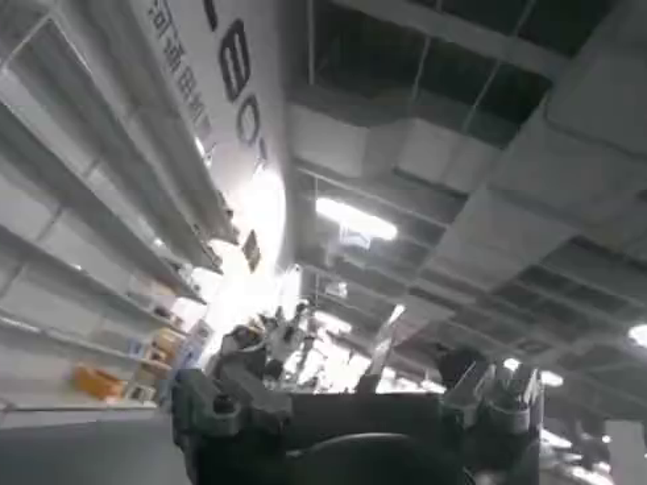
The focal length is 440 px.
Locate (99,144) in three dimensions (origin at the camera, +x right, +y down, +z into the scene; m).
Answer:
(-1.149, -0.503, 2.264)

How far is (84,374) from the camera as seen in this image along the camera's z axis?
291.7cm

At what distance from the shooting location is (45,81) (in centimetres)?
180.6

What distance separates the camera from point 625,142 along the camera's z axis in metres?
3.10

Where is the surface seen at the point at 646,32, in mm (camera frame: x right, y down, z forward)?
(1769, -1149, 2347)

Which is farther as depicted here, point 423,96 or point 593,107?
point 423,96

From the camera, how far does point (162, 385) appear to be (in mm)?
4261

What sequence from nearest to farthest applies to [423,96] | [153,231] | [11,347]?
[11,347], [153,231], [423,96]

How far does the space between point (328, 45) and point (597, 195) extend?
3.32 metres

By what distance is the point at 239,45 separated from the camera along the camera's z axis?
11.463 ft

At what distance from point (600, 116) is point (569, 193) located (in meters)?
1.16

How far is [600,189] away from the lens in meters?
3.74

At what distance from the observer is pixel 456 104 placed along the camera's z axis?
5.10m

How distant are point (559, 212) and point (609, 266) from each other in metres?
2.18

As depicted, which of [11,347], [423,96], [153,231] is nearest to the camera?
[11,347]

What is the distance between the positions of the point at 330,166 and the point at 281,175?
718mm

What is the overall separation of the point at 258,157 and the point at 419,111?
6.366ft

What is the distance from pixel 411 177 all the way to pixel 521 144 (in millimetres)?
2732

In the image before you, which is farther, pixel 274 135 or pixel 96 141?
pixel 274 135

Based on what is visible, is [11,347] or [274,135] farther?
[274,135]

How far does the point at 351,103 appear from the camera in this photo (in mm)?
5189

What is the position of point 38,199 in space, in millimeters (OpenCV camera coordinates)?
(-1319, -198, 2042)

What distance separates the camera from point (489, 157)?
197.94 inches
